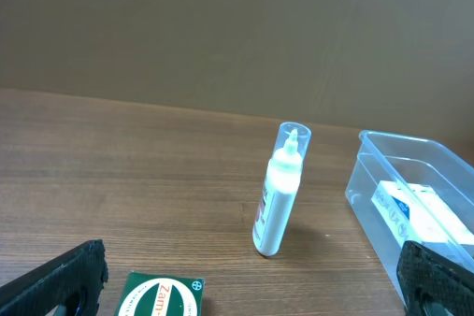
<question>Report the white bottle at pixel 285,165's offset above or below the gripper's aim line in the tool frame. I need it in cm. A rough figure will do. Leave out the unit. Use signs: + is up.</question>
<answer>-6</answer>
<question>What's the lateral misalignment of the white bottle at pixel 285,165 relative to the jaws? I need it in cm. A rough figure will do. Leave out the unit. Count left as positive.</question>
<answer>-3</answer>
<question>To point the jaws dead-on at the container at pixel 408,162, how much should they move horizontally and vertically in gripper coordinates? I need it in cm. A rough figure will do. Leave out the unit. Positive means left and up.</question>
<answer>-21, -13</answer>
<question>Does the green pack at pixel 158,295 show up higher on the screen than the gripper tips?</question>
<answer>no</answer>
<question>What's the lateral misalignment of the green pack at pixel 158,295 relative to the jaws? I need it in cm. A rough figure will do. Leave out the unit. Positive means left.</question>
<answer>7</answer>
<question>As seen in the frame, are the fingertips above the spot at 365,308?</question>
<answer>yes</answer>
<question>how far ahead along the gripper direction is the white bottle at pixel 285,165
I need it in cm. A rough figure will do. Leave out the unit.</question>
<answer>17</answer>
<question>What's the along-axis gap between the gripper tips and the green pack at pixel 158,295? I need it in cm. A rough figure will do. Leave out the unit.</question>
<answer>8</answer>
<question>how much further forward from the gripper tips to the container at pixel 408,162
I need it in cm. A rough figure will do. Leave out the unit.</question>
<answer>30</answer>
